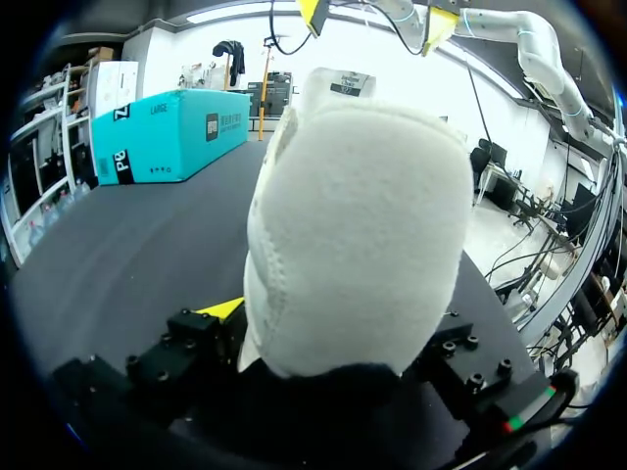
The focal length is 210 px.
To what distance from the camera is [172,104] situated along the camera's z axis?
0.209 meters

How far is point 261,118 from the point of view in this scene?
85.60 inches

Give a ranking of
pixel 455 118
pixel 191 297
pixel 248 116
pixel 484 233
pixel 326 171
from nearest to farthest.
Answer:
1. pixel 326 171
2. pixel 191 297
3. pixel 248 116
4. pixel 484 233
5. pixel 455 118

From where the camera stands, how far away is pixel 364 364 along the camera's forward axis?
0.051m

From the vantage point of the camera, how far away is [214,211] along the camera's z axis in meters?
0.218

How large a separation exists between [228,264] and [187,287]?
40 mm

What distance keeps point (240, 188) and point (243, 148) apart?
0.293 metres

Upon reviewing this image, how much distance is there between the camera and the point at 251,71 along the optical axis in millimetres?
2076

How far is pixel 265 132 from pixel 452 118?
10.021ft

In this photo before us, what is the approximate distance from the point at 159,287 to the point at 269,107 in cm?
270.8

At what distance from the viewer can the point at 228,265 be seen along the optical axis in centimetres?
15.4

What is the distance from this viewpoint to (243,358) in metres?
0.079

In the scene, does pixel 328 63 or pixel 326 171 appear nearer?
pixel 326 171

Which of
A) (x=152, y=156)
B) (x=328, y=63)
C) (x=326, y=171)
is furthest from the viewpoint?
(x=328, y=63)

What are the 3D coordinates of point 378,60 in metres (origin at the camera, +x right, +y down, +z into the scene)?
(0.875, -2.462, 2.133)

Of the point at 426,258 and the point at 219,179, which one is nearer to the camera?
the point at 426,258

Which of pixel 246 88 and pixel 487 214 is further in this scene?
pixel 487 214

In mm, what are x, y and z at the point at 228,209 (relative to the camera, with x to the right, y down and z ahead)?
(-106, -25, 229)

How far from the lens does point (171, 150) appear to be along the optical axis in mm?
251

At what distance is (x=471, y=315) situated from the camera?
13.2 cm

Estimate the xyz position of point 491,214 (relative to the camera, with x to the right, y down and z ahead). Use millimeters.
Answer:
(2942, -262, 2587)

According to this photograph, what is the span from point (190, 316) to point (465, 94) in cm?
409.1

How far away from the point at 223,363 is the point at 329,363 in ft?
0.163
